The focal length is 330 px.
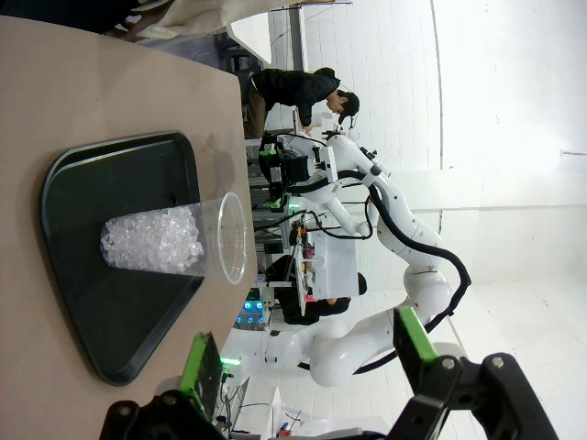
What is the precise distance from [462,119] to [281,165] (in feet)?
12.228

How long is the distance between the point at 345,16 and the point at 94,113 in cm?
402.5

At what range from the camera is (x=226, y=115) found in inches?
28.65

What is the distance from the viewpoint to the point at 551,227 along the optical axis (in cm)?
365.2

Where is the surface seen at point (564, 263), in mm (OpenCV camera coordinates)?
(3838, 370, 3748)

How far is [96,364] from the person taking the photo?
0.283 metres

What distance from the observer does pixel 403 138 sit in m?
3.737

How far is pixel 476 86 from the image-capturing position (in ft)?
11.017

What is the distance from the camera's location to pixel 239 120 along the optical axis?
843mm

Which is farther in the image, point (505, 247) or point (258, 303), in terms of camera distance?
point (505, 247)

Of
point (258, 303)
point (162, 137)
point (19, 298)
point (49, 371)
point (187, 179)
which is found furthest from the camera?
point (258, 303)

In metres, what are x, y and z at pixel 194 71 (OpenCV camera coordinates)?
(-0.200, -0.310, 0.541)

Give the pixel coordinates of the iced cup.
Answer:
(175, 240)

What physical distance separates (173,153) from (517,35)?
4.623m

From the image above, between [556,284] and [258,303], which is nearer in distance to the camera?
[258,303]

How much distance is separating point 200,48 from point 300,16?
1.308m

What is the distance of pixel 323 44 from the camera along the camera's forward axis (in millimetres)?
3488

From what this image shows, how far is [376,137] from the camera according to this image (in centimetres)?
378.9
